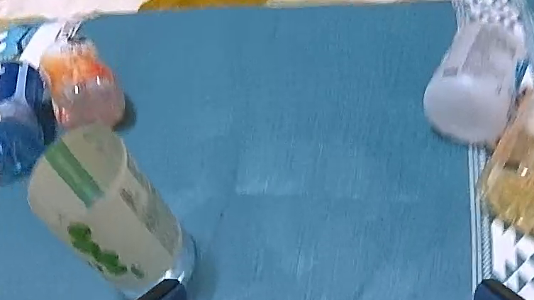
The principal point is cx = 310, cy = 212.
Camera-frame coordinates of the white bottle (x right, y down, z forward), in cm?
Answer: (9.4, -4.5, 33.2)
